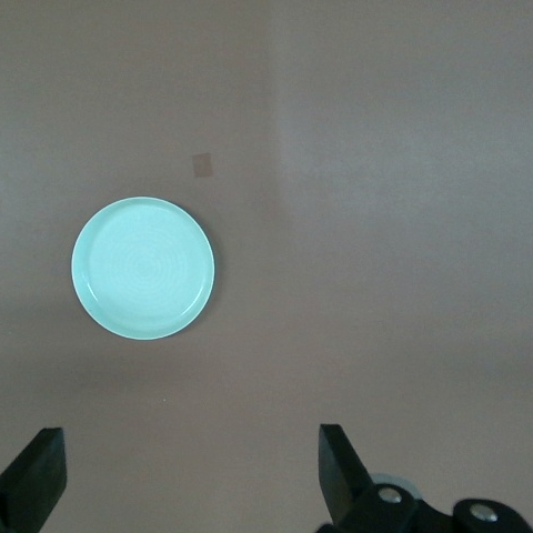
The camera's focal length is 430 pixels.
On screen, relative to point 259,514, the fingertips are higher.
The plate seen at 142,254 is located 42.1 centimeters from the end effector's fingertips.
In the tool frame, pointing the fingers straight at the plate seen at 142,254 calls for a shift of 9.3 centimeters left and 4.8 centimeters up.
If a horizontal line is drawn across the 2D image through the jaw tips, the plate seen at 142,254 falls above it.
